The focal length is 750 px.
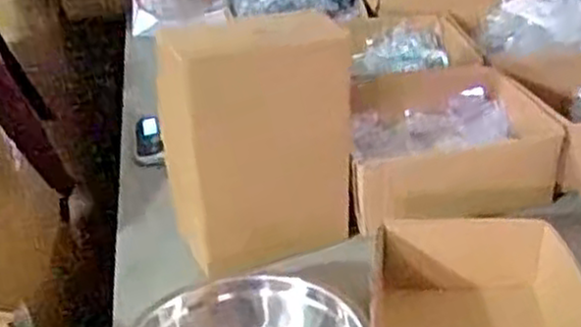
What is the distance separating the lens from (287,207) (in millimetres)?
994

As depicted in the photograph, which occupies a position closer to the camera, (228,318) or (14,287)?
(228,318)

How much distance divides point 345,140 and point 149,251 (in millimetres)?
292

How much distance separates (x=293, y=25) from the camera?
909 millimetres

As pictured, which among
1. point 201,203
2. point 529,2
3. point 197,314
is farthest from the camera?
point 529,2

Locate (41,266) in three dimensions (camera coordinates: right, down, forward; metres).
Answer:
(-0.343, 0.148, 1.130)

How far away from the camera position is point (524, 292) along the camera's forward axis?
93.8 centimetres

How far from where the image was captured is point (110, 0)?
6.318ft

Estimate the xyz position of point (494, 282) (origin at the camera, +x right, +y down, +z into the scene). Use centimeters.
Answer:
(27.1, 15.8, 97.0)

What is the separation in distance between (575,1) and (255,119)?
0.87 meters

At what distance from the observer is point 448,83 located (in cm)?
128.6

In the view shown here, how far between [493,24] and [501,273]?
2.358 feet

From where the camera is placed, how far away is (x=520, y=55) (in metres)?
1.42

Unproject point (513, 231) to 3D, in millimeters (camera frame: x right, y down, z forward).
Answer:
(285, 86, 930)

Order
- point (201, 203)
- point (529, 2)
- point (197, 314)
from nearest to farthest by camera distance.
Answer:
point (197, 314) < point (201, 203) < point (529, 2)

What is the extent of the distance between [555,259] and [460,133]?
37.4 cm

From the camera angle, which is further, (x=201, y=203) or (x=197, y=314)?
(x=201, y=203)

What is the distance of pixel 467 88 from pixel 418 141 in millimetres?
148

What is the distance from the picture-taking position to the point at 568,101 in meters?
1.36

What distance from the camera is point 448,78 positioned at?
129.9 centimetres

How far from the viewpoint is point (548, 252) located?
2.908 ft

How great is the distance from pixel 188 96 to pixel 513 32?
812 mm
